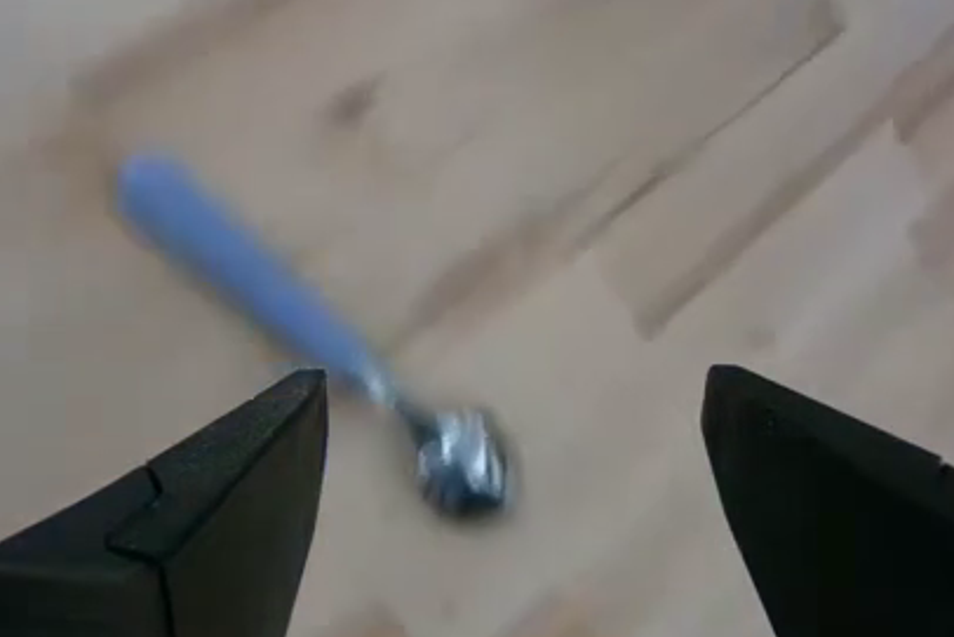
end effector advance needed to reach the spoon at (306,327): 0.11m
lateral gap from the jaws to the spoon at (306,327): 0.05m left
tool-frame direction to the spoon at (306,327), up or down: down
